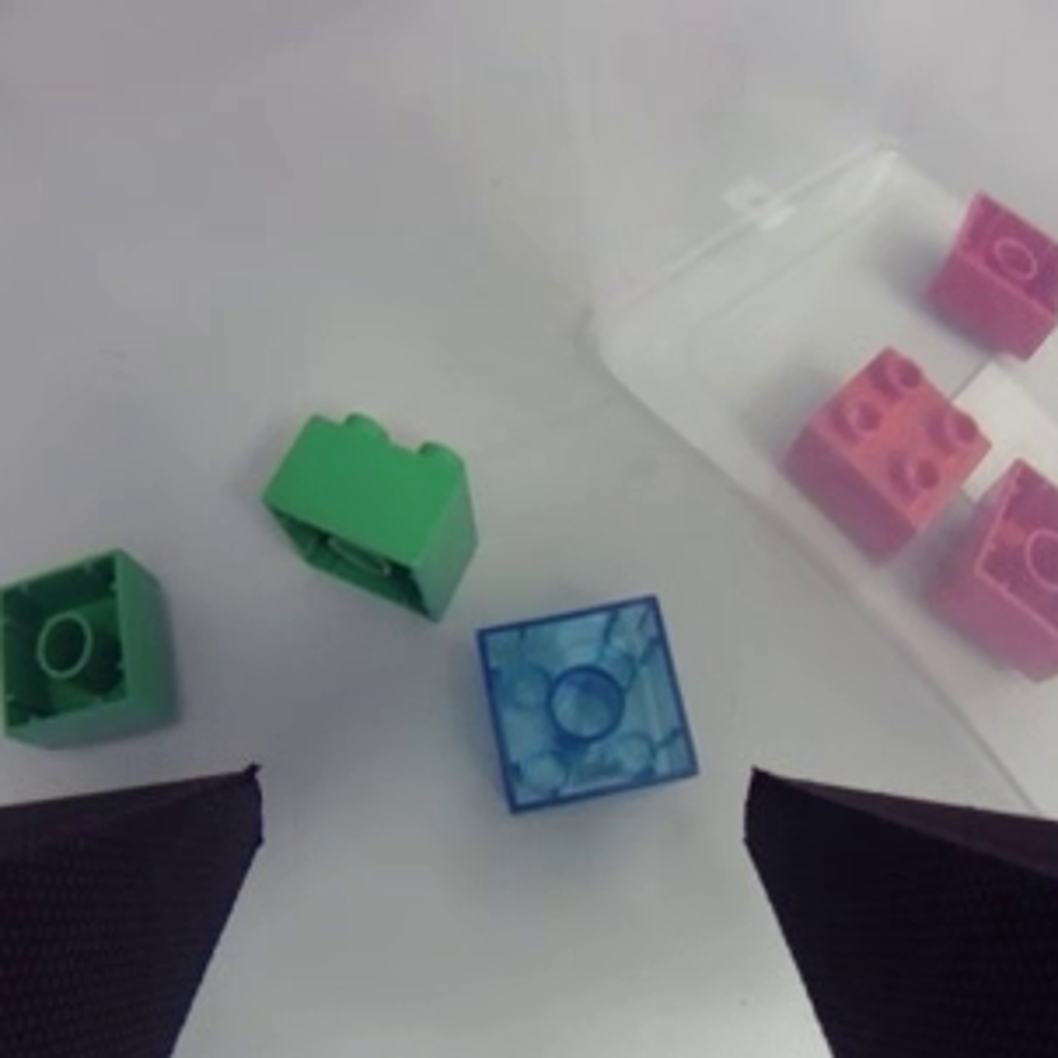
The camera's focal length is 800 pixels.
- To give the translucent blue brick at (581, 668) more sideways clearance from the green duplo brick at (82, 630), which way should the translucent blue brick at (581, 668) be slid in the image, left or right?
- right
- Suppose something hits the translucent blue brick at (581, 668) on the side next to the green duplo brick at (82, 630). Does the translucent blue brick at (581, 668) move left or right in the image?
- right
